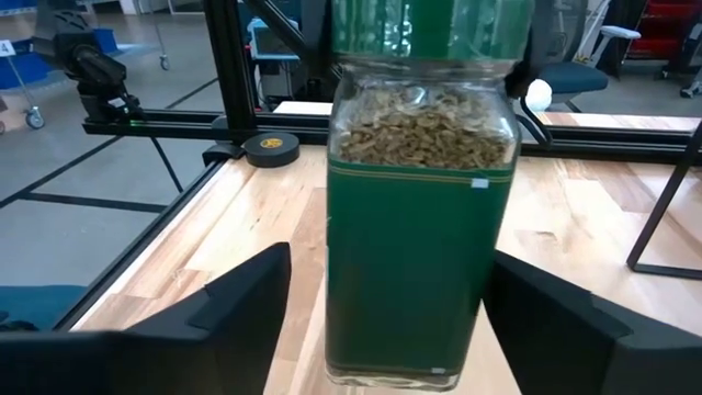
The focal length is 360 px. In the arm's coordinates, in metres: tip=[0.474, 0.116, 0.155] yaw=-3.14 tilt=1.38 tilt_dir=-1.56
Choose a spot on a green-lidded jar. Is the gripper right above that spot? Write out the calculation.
Green-lidded jar: at (425, 140)
Where the gripper would land: (386, 260)
Offset right in the image ~ 0.006 m
Offset up in the image ~ -0.013 m, after correcting for the viewing angle (in raw pixels, the point is above the landing spot)
Image right, in the arm's axes = (cos(yaw), sin(yaw)) = (cos(-3.14), sin(-3.14)) = (-1.000, -0.002)
Image up, in the arm's axes = (-sin(yaw), cos(yaw)) = (0.002, -1.000)
Move = offset right * image right + offset up * image up = 0.006 * (-1.000, -0.002) + (-0.013) * (0.002, -1.000) = (-0.006, 0.013) m
Goal = tip + move = (0.474, 0.116) + (-0.006, 0.013) = (0.468, 0.129) m
Length of the move = sqrt((-0.006)**2 + 0.013**2) = 0.014 m
Lined up (within 0.02 m)? 0.014 < 0.02, so yes
